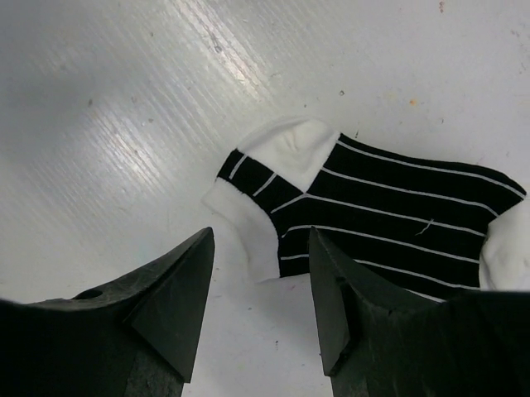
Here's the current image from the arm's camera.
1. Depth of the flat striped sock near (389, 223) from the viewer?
197 mm
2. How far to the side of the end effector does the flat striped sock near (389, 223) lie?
76 mm to the right
